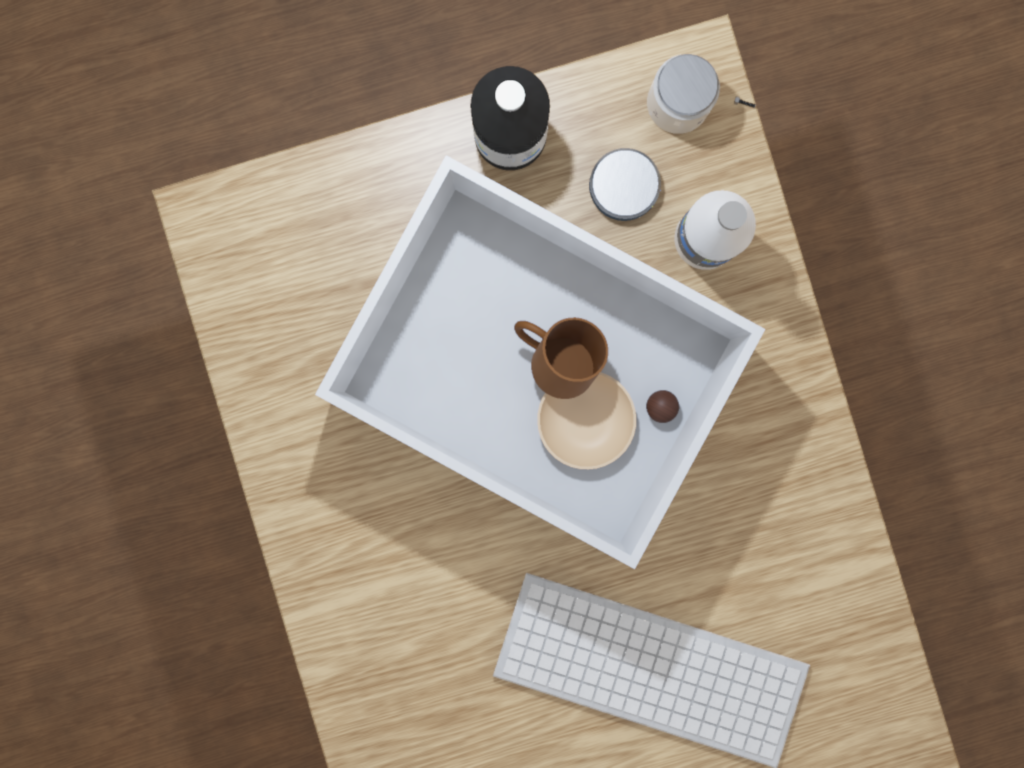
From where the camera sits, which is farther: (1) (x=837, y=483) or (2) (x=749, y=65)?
(2) (x=749, y=65)

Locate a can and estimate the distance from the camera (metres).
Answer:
(624, 184), 2.427 metres

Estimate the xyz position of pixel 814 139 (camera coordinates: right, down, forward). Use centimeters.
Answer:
(50.4, -40.7, 339.3)

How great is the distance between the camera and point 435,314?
2.457 m

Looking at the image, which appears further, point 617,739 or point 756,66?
point 756,66

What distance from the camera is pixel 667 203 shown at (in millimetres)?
2462

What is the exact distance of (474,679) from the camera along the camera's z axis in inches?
96.66

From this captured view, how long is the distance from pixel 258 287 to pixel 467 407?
0.956ft

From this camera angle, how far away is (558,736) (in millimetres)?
2454

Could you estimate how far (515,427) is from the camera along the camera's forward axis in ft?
8.057

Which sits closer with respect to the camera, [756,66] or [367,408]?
[367,408]

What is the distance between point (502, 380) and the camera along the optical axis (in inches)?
96.70

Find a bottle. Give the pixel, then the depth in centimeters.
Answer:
(715,230), 222.5 centimeters

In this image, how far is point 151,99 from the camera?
3393 mm

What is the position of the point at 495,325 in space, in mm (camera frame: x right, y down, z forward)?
(-20, -71, 2457)

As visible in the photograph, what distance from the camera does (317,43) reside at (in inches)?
133.63

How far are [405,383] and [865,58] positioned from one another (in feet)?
4.264

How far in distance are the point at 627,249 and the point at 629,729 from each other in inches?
22.81

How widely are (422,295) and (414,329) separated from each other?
0.042m
